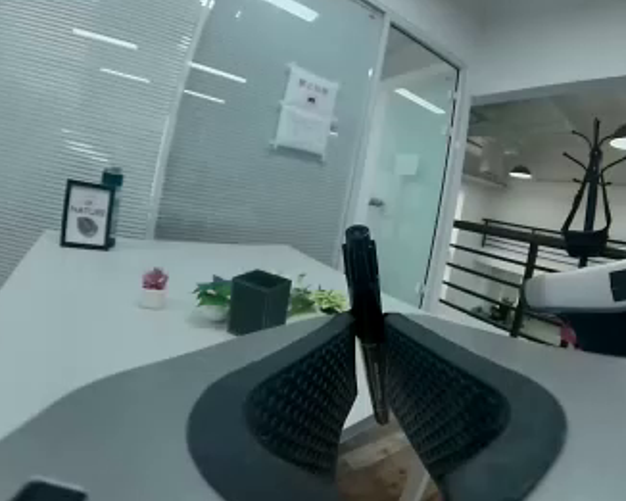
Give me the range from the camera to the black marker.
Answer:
About 12 centimetres
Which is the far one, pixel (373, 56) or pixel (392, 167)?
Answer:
Pixel (392, 167)
